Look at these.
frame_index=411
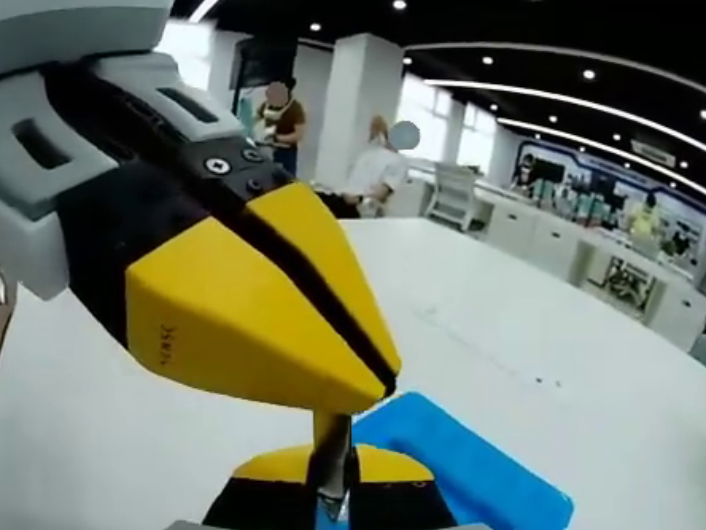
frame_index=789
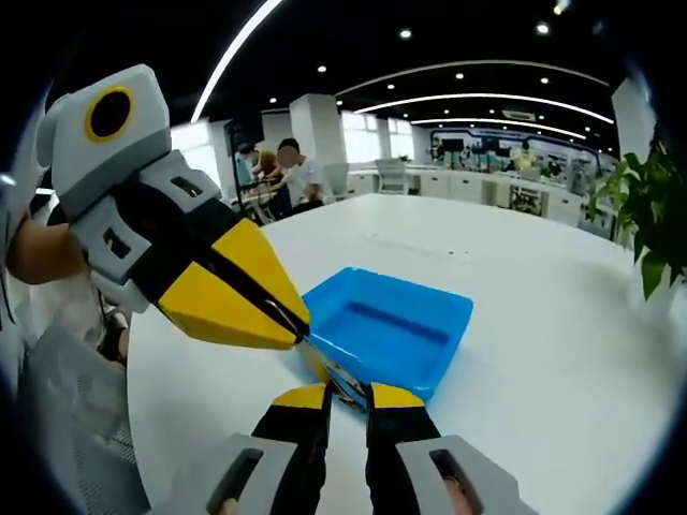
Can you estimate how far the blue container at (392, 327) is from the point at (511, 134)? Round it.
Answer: They're about 617 cm apart.
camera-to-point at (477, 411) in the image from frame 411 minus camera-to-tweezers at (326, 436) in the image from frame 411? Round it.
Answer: The point at (477, 411) in the image from frame 411 is farther by 23 cm.
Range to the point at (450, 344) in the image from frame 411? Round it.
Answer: Maybe 43 cm.
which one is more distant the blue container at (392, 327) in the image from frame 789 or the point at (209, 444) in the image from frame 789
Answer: The blue container at (392, 327) in the image from frame 789 is more distant.
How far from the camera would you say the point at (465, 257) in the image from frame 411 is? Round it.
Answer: I'd estimate 83 cm.
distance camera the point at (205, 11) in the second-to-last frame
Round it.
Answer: The depth is 294 cm.
